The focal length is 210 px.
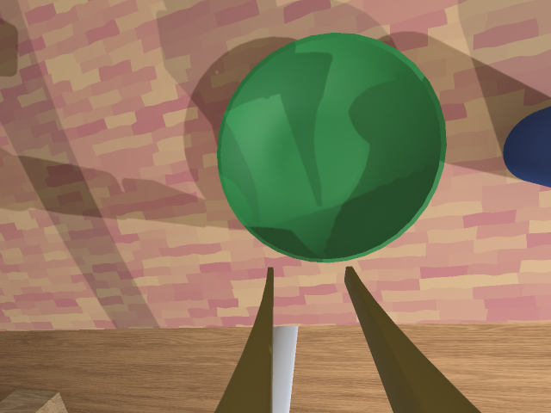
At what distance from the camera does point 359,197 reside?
0.176 m

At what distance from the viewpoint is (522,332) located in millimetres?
869

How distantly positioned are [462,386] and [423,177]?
1.383m

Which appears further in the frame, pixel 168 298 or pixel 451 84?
pixel 168 298

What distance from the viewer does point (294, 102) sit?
0.168 metres

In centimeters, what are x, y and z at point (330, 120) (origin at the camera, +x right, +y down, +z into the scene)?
(4.3, -6.8, 16.9)

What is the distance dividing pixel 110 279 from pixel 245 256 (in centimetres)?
17.2

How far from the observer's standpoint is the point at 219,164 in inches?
6.46

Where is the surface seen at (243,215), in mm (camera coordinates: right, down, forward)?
(-26, 7, 172)

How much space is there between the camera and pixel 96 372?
1.401 metres

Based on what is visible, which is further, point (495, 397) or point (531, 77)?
point (495, 397)

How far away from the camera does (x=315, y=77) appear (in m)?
0.156

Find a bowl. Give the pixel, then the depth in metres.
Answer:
(331, 147), 0.173 metres

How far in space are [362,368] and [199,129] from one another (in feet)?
4.261

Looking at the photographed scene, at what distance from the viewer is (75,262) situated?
25.6 cm

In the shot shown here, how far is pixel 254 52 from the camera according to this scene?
0.173 m

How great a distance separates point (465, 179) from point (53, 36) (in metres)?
0.383

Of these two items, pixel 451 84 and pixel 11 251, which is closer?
pixel 451 84
